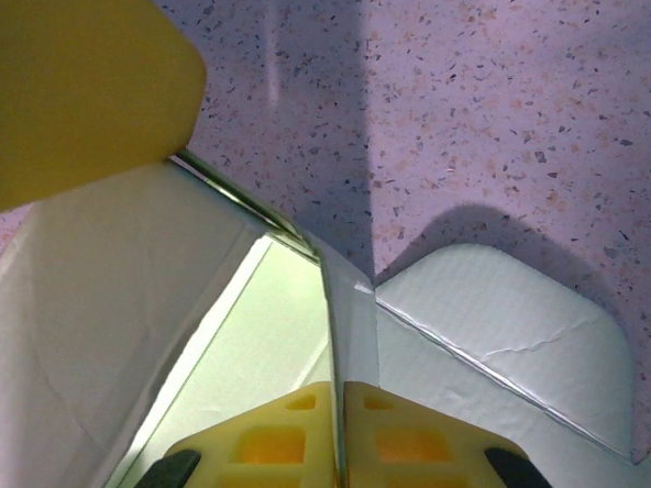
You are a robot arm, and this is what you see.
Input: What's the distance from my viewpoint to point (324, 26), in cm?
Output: I'd estimate 17.8 cm.
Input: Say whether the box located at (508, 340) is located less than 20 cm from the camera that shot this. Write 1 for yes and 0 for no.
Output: 1
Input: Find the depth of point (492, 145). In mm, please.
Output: The depth is 156 mm.
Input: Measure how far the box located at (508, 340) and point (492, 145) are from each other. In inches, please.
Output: Roughly 2.7 in.
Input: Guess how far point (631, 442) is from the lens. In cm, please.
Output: That's 13.2 cm.
